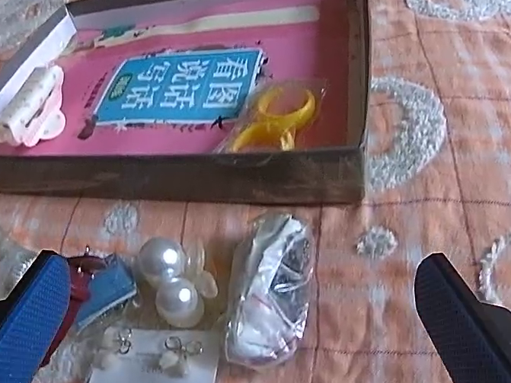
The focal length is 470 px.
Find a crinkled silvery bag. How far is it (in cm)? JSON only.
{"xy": [273, 263], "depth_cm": 20.5}
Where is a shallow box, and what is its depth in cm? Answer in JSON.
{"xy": [142, 136], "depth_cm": 31.8}
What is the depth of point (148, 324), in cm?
21.3
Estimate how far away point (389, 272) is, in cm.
20.9
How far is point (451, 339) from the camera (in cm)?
8.7
